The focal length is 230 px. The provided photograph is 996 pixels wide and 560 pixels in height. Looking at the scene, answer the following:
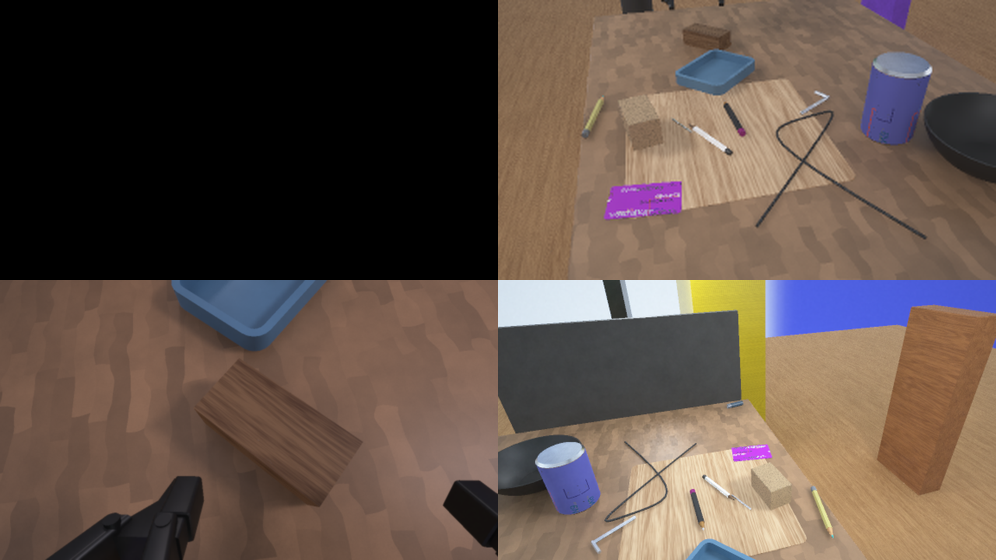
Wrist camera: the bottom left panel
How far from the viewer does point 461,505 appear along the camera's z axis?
0.083m

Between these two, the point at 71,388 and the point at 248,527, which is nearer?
the point at 248,527

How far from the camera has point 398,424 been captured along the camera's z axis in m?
0.167

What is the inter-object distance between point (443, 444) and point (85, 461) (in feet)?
0.848

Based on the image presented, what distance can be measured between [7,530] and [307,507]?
204mm

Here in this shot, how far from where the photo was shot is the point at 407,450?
0.161 metres

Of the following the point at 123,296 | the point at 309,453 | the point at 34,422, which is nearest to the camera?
the point at 309,453

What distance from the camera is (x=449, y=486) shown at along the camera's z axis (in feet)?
0.500

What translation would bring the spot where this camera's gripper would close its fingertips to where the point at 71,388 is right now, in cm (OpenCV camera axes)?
(-17.6, -5.4, 10.0)

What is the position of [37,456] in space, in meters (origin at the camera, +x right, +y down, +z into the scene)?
(-0.158, 0.028, 0.171)

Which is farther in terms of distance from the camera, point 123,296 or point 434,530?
point 123,296

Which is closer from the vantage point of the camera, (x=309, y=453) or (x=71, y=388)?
(x=309, y=453)

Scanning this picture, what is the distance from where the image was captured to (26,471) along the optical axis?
0.168 meters

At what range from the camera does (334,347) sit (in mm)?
190

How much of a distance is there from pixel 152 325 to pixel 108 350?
0.146 ft

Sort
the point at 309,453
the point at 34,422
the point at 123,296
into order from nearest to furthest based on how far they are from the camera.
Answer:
the point at 309,453
the point at 34,422
the point at 123,296

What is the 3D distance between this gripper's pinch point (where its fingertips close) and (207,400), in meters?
0.088

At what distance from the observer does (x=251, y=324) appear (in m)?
0.196

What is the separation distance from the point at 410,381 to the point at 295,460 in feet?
0.400

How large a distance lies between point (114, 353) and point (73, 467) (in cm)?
9.8

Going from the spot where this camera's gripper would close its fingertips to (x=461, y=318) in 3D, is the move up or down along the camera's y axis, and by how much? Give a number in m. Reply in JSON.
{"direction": "up", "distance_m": 0.114}

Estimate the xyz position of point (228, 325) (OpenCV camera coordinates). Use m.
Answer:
(-0.016, -0.074, 0.179)

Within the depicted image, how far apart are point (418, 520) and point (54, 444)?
263mm

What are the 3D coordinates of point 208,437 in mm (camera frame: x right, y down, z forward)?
(-30, 13, 170)

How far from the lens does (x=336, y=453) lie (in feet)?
0.426

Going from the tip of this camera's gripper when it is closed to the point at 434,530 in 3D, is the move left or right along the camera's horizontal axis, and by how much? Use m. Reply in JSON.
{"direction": "right", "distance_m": 0.088}

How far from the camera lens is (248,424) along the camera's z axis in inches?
5.41
